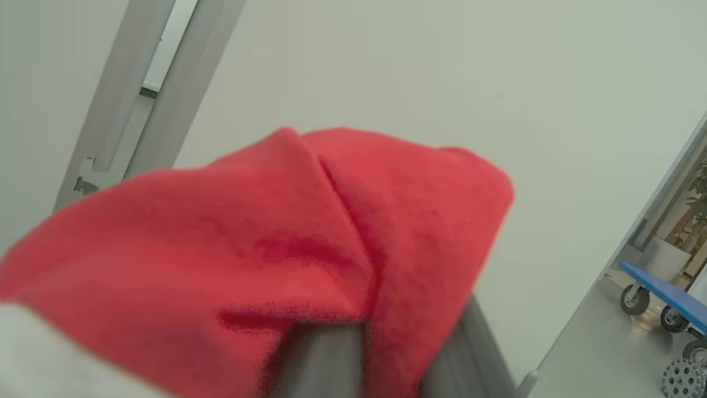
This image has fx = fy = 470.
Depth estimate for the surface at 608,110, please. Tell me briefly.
I'd estimate 0.741 meters.
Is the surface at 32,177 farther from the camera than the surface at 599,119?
No
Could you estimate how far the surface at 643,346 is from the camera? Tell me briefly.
It's 2.329 meters away.
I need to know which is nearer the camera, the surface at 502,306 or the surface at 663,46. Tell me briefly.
The surface at 663,46, I think.
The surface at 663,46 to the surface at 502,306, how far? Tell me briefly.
roughly 0.532 meters
